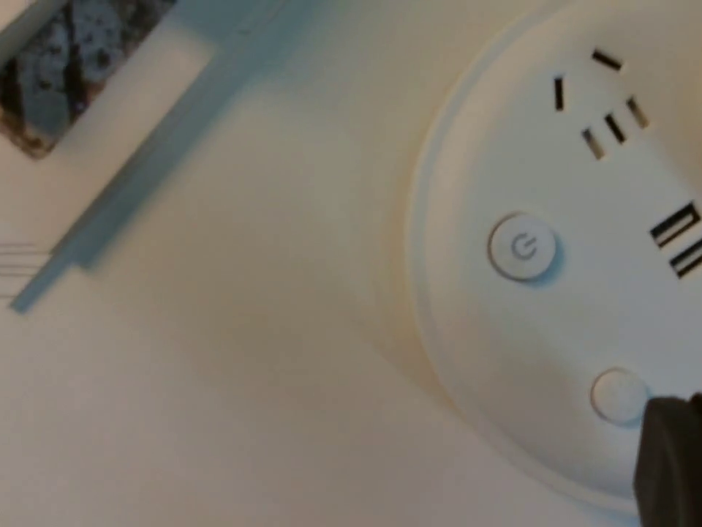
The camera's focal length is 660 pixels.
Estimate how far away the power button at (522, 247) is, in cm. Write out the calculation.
Real size ≈ 1.5 cm
Endpoints: (492, 232), (552, 262)
Apparent size = √((552 - 492)² + (262 - 232)²) = 67 px
Distance = focal length × real size / apparent size = 660 × 1.5 / 67 = 14.8 cm
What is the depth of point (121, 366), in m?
0.18
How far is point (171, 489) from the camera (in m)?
0.18
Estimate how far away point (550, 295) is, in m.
0.15
